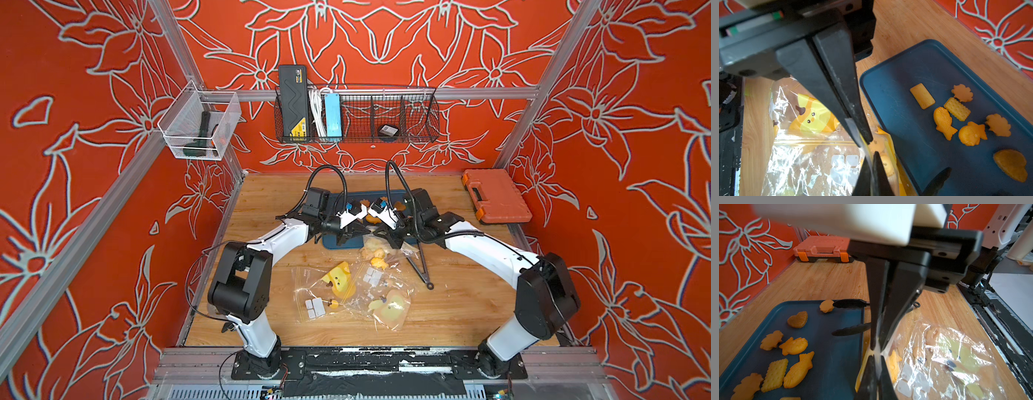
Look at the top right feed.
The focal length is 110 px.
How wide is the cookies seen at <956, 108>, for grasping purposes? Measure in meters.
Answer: I'd put it at 0.032 m.
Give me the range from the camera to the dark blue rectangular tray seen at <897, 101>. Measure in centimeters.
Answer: Looks like 27.5 cm.
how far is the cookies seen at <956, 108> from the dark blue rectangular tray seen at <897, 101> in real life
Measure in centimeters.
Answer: About 13.1 cm apart.
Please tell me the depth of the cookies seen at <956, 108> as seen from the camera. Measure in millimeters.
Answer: 248 mm.
